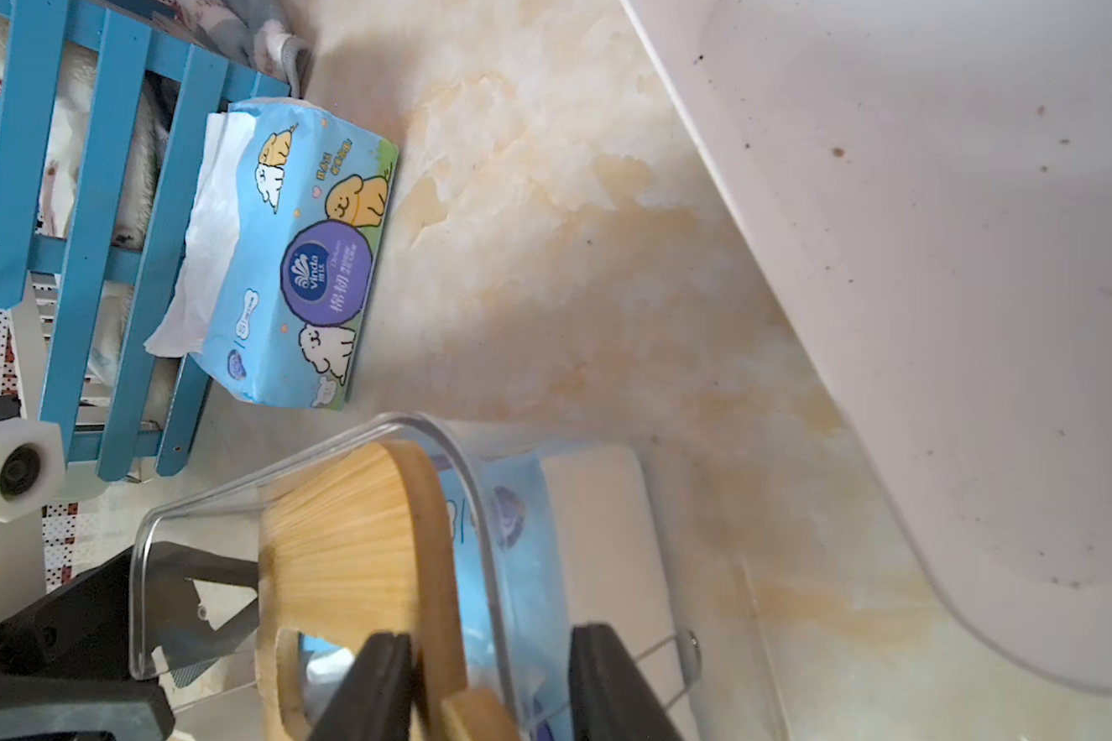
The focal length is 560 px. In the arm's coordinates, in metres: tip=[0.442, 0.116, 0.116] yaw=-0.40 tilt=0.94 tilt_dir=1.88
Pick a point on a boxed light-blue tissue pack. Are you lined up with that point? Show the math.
Boxed light-blue tissue pack: pixel (296, 176)
Spot straight below the gripper: (488, 673)
Gap right in the picture ≈ -0.158 m
Gap up in the picture ≈ 0.156 m
Picture right, in the arm's axes = (cos(yaw), sin(yaw)) = (cos(-0.40), sin(-0.40)) = (0.921, -0.389)
Picture up, in the arm's axes = (-sin(yaw), cos(yaw)) = (0.389, 0.921)
Move = gap right × picture right + gap up × picture up = -0.158 × (0.921, -0.389) + 0.156 × (0.389, 0.921) = (-0.085, 0.205) m
New position = tip + move = (0.442, 0.116) + (-0.085, 0.205) = (0.357, 0.321) m
Distance to move = √((-0.085)² + 0.205²) = 0.222 m
Lined up (within 0.02 m)? 0.222 ≥ 0.02, so no
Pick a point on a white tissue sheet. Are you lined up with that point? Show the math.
White tissue sheet: pixel (229, 131)
Spot straight below the gripper: (488, 673)
Gap right in the picture ≈ -0.217 m
Gap up in the picture ≈ 0.198 m
Picture right, in the arm's axes = (cos(yaw), sin(yaw)) = (cos(-0.40), sin(-0.40)) = (0.921, -0.389)
Picture up, in the arm's axes = (-sin(yaw), cos(yaw)) = (0.389, 0.921)
Move = gap right × picture right + gap up × picture up = -0.217 × (0.921, -0.389) + 0.198 × (0.389, 0.921) = (-0.123, 0.267) m
New position = tip + move = (0.442, 0.116) + (-0.123, 0.267) = (0.319, 0.383) m
Distance to move = √((-0.123)² + 0.267²) = 0.294 m
Lined up (within 0.02 m)? 0.294 ≥ 0.02, so no
